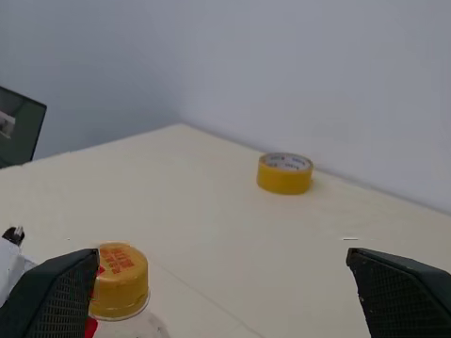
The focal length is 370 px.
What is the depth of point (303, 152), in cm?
68.7
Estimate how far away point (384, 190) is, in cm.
61.8
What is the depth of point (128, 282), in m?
0.159
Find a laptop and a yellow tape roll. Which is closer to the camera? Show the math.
Laptop: pixel (7, 120), depth: about 94.8 cm
Yellow tape roll: pixel (284, 173), depth: about 57.6 cm
Depths: 57.6 < 94.8
Closer: yellow tape roll
